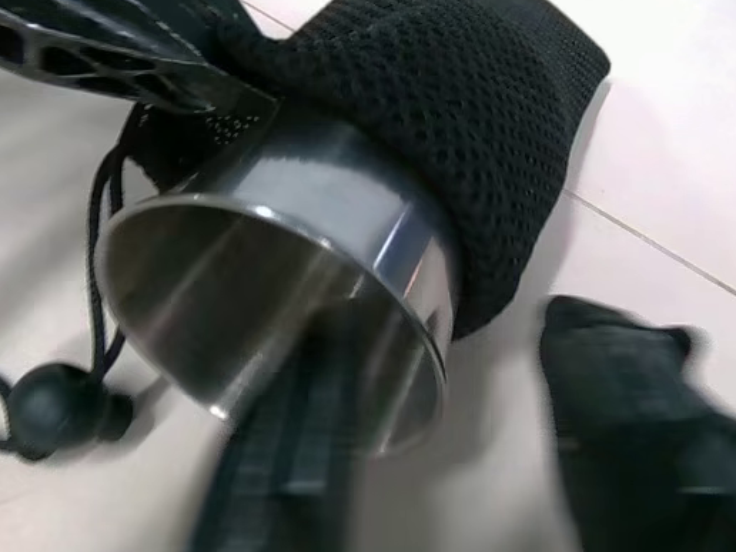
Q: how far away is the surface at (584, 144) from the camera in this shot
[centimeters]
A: around 18 centimeters
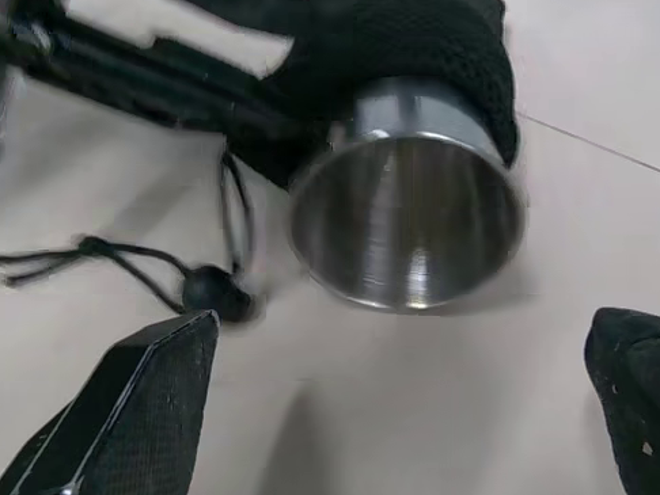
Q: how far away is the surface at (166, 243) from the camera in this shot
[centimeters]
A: around 17 centimeters
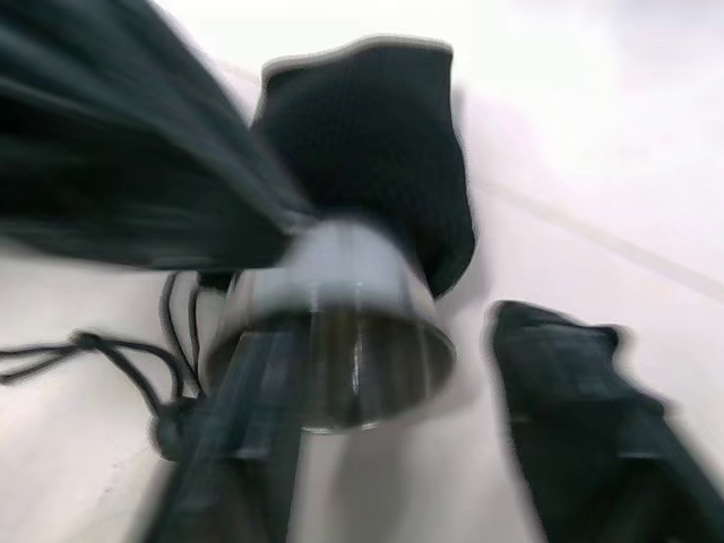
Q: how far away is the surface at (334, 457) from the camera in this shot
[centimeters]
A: around 12 centimeters
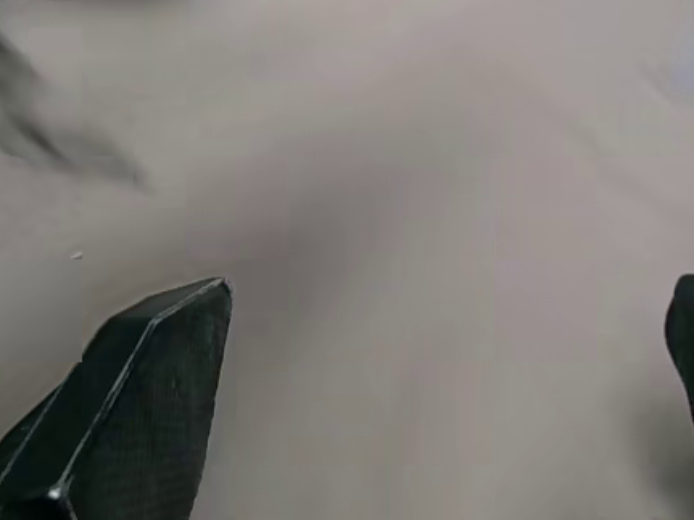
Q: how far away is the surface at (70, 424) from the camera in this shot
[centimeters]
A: around 6 centimeters
